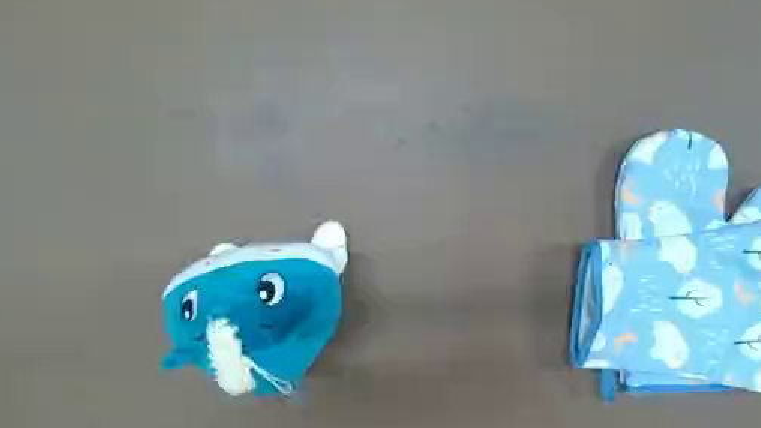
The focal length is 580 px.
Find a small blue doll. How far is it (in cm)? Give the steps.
Position in the image: (254, 320)
Edges: (162, 308), (341, 308)
Apparent size = 341 − 162 = 179 px
Physical size ≈ 13.6 cm
Depth = focal length × physical size / apparent size = 580 × 13.6 / 179 = 44.1 cm
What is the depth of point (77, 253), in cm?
57.8
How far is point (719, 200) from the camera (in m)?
0.56
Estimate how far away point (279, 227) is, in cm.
57.7
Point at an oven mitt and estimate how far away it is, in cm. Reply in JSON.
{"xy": [691, 287], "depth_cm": 55.2}
